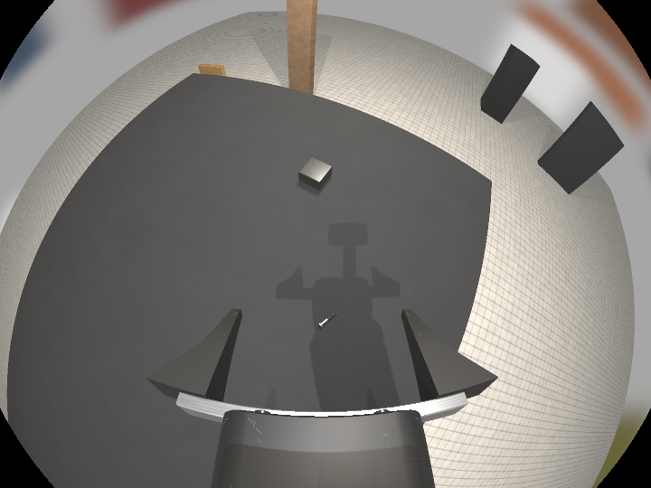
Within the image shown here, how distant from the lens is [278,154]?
357 mm

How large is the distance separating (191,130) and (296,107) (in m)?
0.229

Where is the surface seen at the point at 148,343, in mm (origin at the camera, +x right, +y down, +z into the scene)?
(-246, 139, 227)

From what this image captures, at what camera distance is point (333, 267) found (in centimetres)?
28.9

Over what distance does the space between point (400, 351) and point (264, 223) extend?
24.8cm

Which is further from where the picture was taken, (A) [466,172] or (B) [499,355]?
(B) [499,355]

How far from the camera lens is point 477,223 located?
0.333 meters

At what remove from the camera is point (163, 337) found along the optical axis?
0.234 m

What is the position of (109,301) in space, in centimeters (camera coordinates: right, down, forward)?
(-34.7, 9.2, 23.9)

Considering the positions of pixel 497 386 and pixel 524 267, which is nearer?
pixel 497 386

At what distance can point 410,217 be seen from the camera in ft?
1.069

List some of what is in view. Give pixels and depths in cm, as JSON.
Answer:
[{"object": "bolt", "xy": [327, 319], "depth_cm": 25.9}, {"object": "block", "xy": [315, 173], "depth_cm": 32.1}]

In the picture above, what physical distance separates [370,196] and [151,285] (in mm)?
355

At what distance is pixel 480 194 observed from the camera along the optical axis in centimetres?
36.0

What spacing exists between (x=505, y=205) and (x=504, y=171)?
364mm

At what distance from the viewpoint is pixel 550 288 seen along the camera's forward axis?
94.4 centimetres

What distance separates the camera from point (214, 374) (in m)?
0.069

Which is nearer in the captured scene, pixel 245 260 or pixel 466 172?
pixel 245 260
